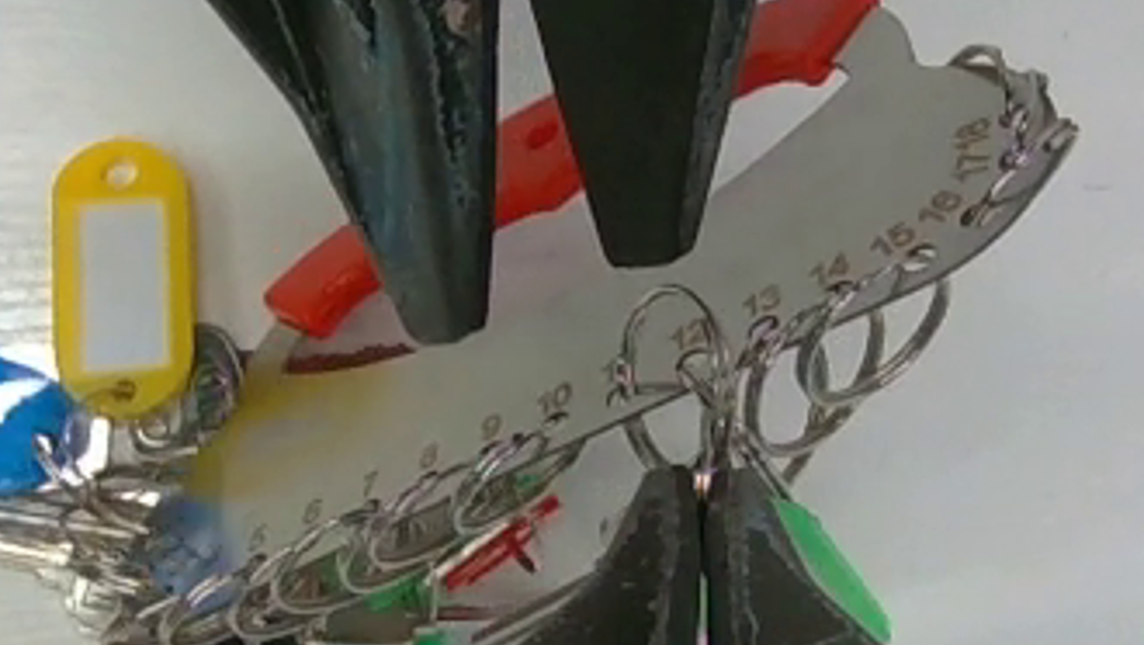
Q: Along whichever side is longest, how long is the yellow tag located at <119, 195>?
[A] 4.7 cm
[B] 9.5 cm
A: A
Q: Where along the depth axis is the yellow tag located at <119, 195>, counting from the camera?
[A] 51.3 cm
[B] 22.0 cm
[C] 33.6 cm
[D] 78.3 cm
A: B
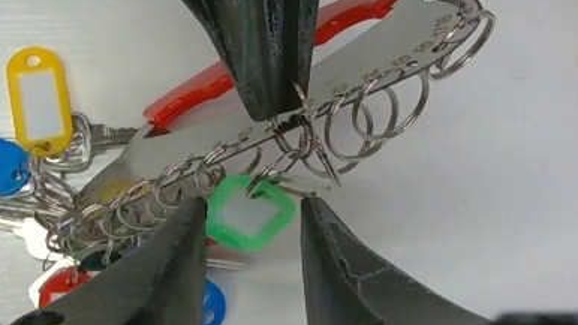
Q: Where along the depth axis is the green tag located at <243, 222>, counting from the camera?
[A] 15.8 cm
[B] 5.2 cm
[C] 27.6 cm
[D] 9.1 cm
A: A
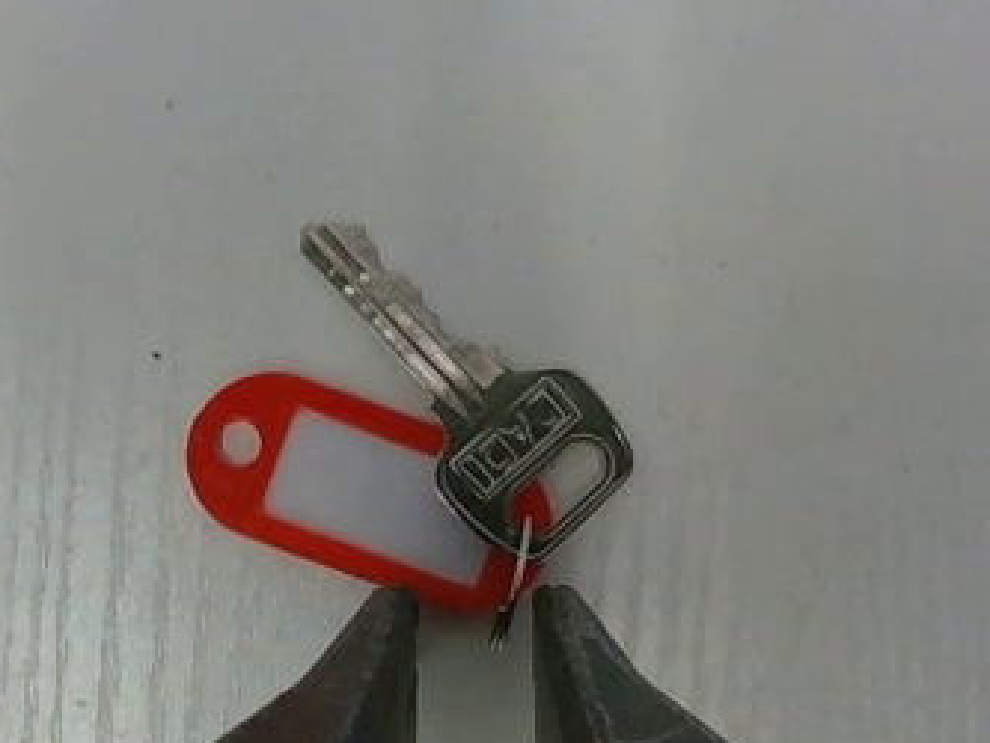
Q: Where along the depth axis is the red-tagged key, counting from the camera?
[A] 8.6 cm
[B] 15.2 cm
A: B
